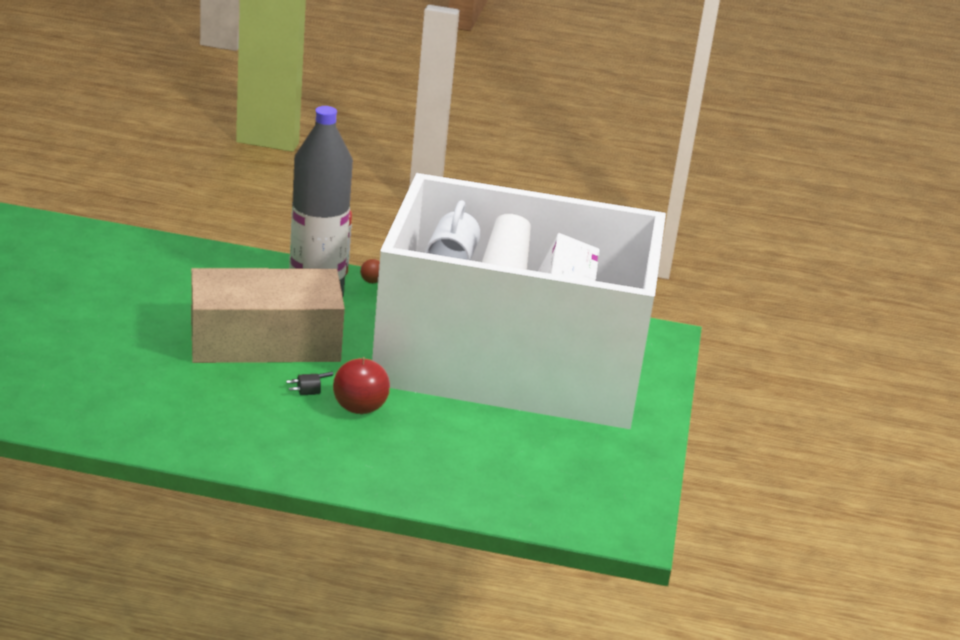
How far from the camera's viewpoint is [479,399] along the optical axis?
2310 mm

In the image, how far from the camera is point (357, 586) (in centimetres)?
288.4

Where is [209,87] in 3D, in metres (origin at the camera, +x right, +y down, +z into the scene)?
(-0.798, -0.686, 4.741)

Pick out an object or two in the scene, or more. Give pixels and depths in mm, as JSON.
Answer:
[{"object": "box", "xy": [266, 315], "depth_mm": 2308}, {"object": "plug", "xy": [307, 384], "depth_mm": 2273}]

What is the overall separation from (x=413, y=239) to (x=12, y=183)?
2.003 m

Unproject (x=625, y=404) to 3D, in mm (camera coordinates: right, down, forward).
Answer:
(206, 120, 2275)

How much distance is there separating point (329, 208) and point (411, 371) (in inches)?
11.67

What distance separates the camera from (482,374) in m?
2.288

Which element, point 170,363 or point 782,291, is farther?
point 782,291

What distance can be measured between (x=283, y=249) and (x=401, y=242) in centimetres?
167.1

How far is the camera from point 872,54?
18.231ft

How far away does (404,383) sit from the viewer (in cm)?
231.7

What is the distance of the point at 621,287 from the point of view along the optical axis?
219.5 cm

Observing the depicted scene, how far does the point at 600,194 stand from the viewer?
4380 millimetres

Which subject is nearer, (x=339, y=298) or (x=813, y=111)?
(x=339, y=298)

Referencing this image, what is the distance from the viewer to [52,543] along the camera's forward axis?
290.2 cm

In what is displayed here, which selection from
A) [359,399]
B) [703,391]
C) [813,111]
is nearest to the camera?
[359,399]

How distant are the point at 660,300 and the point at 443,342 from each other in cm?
170.4
